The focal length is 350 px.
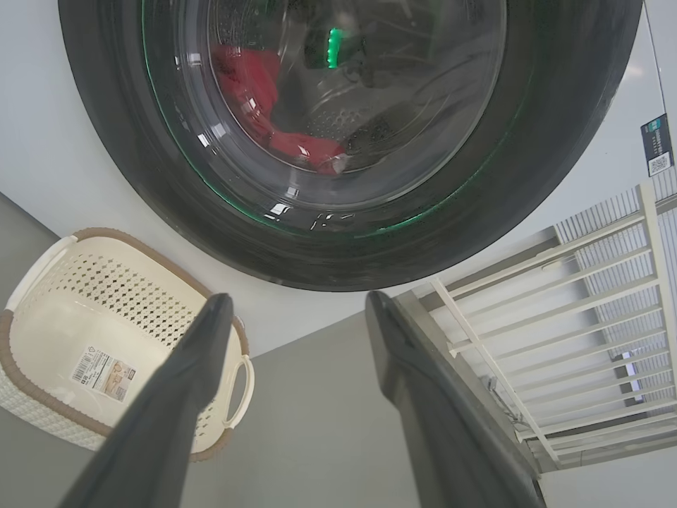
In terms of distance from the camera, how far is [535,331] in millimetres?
1693

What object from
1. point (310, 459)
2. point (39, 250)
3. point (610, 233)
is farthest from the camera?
point (610, 233)

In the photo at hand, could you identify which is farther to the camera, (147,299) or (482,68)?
(147,299)

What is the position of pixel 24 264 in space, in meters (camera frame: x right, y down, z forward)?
(-0.417, 0.013, 0.404)

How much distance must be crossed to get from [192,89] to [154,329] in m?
0.366

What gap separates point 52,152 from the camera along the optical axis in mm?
372

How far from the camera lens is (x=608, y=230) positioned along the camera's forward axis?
140.2 cm

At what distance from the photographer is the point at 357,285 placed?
44.3cm

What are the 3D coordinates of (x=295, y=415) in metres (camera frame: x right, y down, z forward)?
(-0.100, 0.378, 0.780)

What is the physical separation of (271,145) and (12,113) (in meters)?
0.297

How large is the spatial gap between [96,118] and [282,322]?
363mm

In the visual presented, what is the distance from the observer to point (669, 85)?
0.328m

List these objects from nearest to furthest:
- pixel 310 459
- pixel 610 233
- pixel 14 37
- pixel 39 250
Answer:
pixel 14 37 < pixel 39 250 < pixel 310 459 < pixel 610 233

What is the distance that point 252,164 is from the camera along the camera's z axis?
43.6 centimetres

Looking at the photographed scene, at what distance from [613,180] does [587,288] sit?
1.426 metres

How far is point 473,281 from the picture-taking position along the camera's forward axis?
5.235 ft

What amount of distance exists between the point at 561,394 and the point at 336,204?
6.180 ft

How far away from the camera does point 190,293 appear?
0.501 m

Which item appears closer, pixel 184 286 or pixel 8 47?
pixel 8 47

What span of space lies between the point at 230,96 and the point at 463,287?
141.5 cm

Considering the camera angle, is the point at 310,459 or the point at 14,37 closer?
the point at 14,37

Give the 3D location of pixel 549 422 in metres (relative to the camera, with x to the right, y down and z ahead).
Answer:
(1.123, 0.902, 1.898)

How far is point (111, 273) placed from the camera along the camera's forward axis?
17.83 inches
